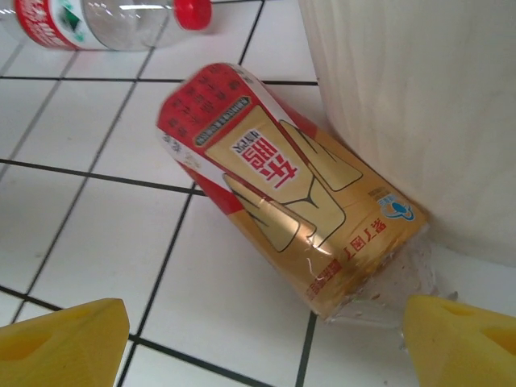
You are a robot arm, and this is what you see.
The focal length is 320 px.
**Question:** A robot computes the horizontal offset from the red cap at (x=192, y=12) to the bottle at (x=65, y=24) in image pixels, with x increasing rightward. Is that offset negative or positive?
**Answer:** Negative.

**Question:** To touch the bottle at (x=65, y=24) and then the red cap at (x=192, y=12), should the gripper travel to the right or left?
**Answer:** Right.

